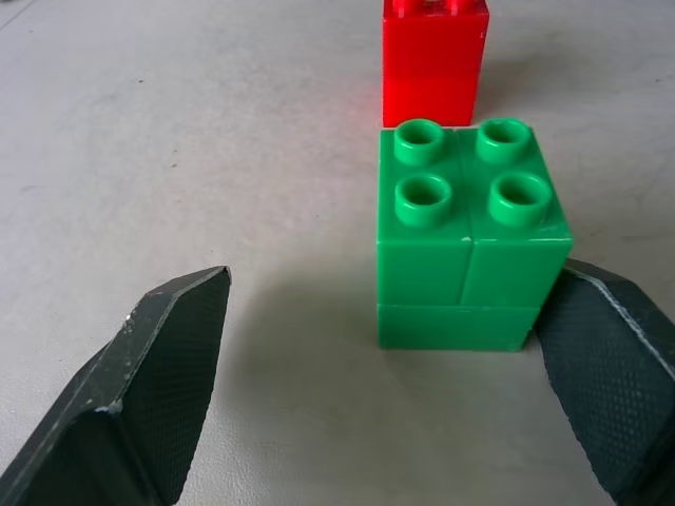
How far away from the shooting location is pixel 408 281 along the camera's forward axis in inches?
2.94

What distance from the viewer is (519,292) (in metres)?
0.074

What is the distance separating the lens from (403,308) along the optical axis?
0.081 meters

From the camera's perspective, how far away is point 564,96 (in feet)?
0.484

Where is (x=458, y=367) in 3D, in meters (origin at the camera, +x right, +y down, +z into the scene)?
(0.026, 0.024, 0.090)

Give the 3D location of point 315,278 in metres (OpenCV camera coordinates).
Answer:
(-0.006, 0.006, 0.108)

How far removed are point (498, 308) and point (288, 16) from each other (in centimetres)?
20.5

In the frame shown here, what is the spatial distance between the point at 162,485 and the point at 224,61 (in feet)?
0.599

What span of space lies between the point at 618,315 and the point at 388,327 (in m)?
0.041

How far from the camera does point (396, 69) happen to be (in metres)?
0.128

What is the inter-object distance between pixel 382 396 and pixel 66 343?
80 millimetres

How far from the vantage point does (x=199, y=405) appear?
0.081 meters

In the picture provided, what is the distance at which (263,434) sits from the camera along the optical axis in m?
0.084

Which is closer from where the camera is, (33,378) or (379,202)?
(379,202)

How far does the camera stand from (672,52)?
0.523ft

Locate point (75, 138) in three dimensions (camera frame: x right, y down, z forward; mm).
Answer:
(-105, -47, 163)

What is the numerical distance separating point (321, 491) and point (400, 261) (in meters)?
0.045

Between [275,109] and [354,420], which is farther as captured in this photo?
[275,109]

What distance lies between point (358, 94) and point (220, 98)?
57 mm

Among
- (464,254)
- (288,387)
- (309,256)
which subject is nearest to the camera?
(464,254)

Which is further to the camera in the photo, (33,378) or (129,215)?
(129,215)

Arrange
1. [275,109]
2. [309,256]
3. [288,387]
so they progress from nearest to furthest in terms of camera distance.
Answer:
1. [288,387]
2. [309,256]
3. [275,109]

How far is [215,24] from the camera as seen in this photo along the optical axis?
223mm
